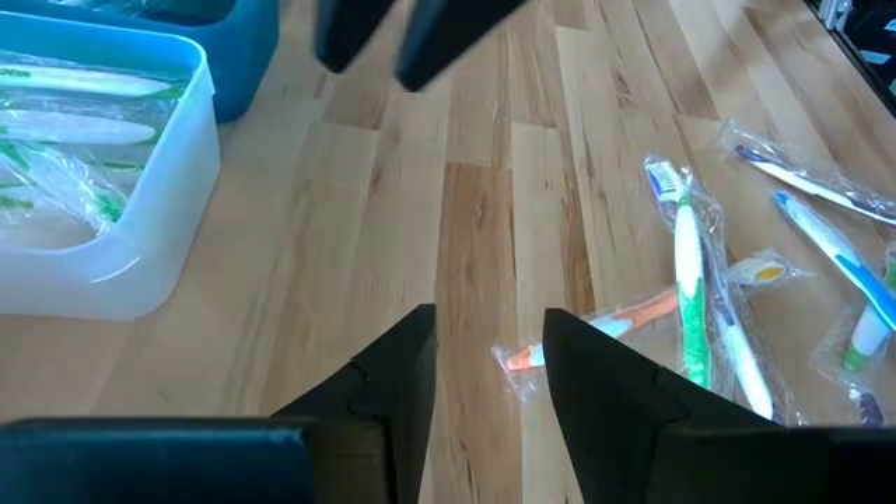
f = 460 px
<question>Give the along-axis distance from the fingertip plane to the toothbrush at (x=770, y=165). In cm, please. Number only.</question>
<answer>24.9</answer>
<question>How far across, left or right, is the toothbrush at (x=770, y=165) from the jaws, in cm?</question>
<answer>right: 23.2</answer>
